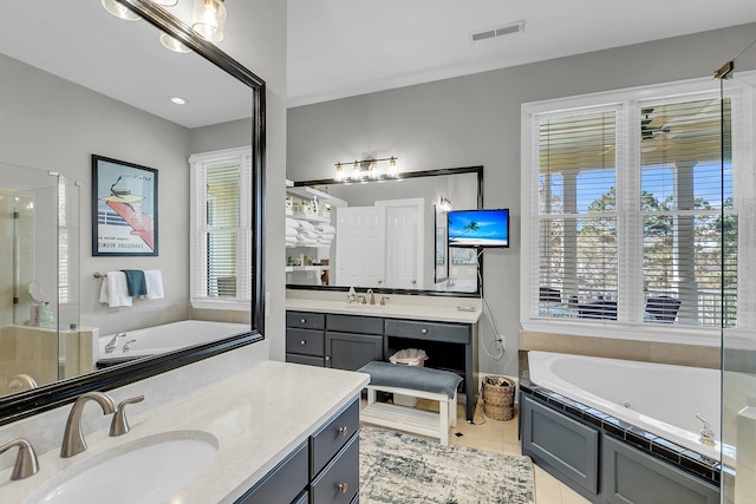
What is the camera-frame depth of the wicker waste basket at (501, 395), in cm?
281.9
